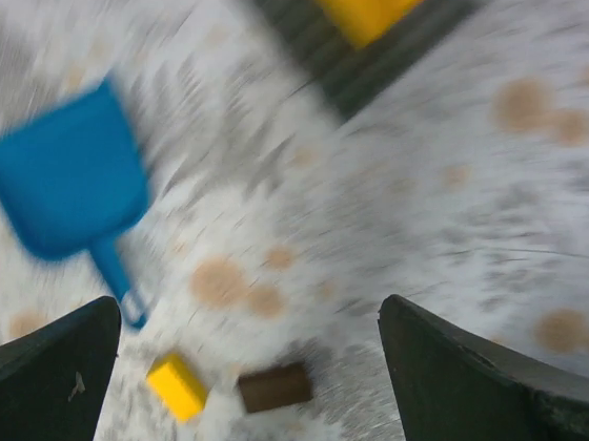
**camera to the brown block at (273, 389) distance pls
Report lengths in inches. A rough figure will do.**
I'd estimate 15 inches.

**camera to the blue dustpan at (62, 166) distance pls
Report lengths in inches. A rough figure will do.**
I'd estimate 14 inches.

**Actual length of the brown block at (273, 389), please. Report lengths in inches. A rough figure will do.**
Looks like 2 inches.

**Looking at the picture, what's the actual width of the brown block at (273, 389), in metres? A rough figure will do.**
I'd say 0.03 metres.

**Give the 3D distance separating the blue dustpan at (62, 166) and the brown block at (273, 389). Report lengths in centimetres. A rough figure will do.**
Straight line: 25 centimetres.

